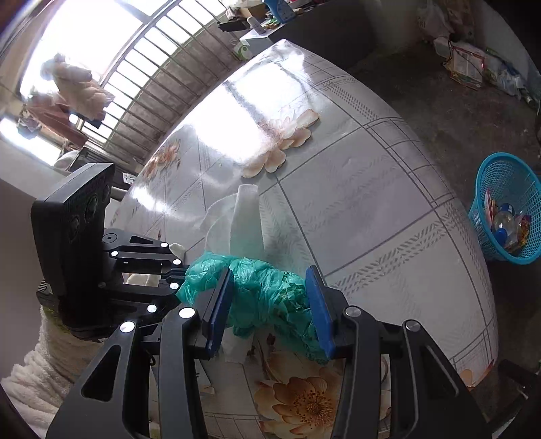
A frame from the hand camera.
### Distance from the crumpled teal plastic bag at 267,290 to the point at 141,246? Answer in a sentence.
The crumpled teal plastic bag at 267,290 lies at a distance from the point at 141,246 of about 11.9 centimetres.

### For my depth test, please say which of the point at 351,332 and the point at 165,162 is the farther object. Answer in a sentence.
Between the point at 351,332 and the point at 165,162, the more distant from the lens is the point at 165,162.

